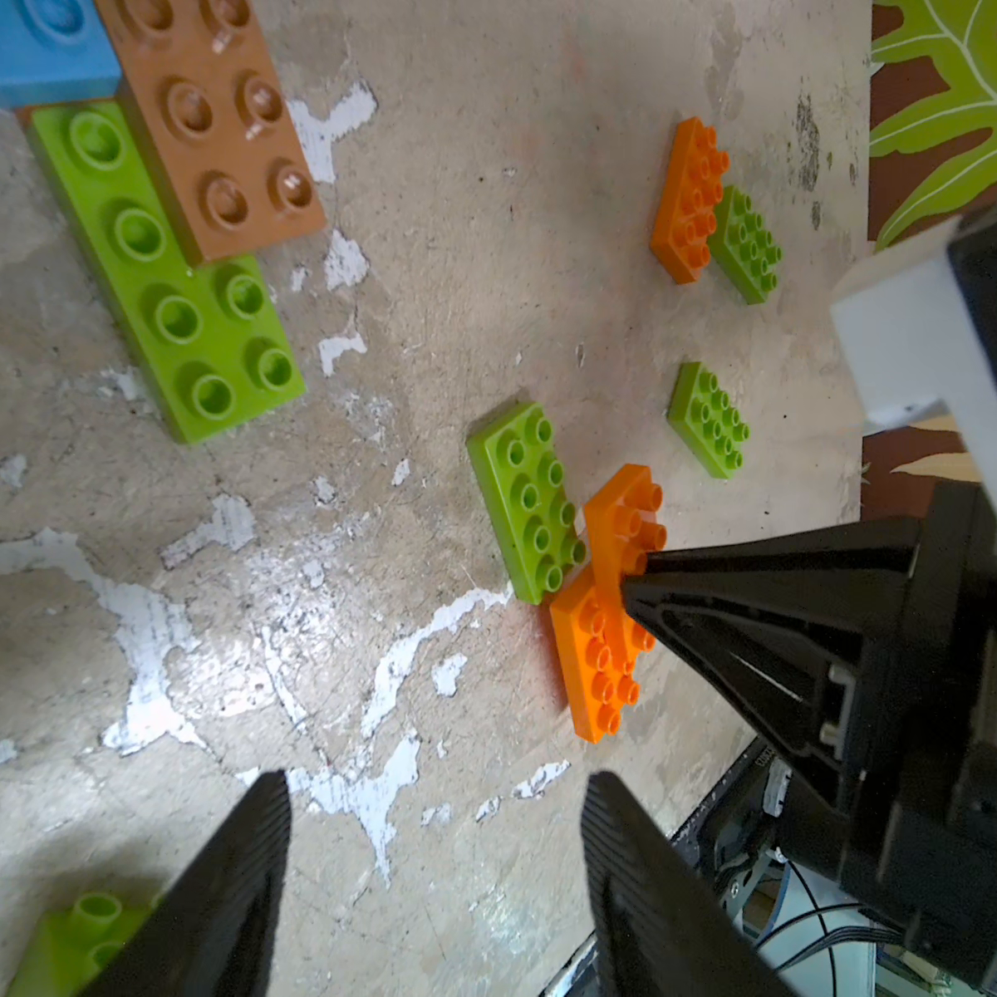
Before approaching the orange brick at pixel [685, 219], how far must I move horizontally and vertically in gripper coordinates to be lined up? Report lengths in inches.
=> right 4.4in and up 3.0in
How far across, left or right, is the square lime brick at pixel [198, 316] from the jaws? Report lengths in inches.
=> left 2.0in
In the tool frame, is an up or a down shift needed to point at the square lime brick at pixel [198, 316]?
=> up
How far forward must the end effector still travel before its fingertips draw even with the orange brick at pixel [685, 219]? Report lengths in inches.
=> 8.8in
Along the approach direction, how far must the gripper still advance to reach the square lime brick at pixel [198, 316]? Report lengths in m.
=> 0.059m
